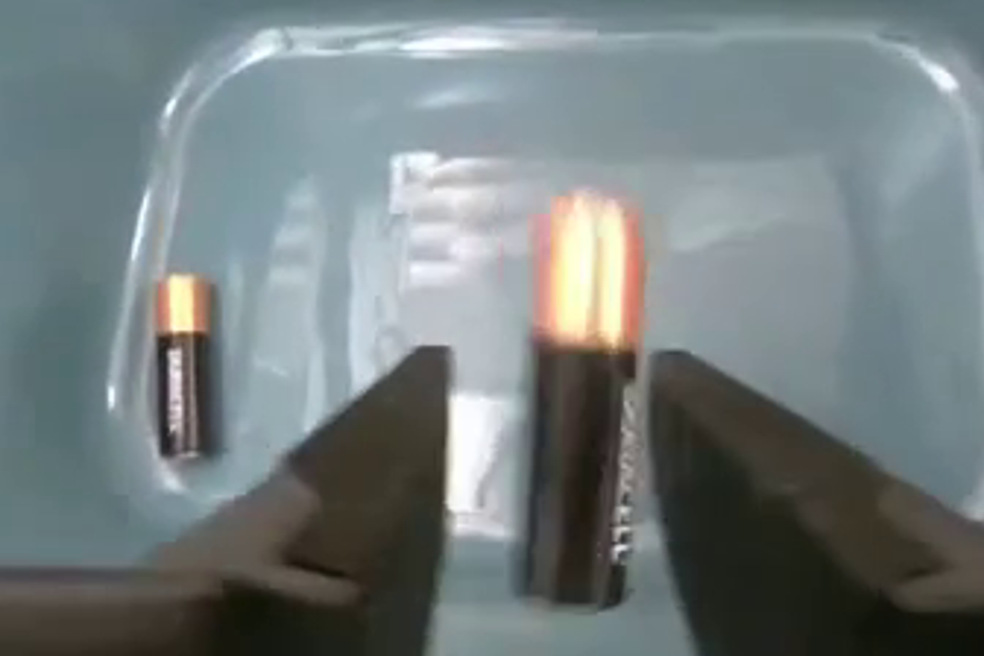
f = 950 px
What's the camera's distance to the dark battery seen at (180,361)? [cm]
25.5 centimeters
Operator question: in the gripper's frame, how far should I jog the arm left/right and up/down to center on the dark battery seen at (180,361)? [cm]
Left 8.7 centimeters / down 6.4 centimeters
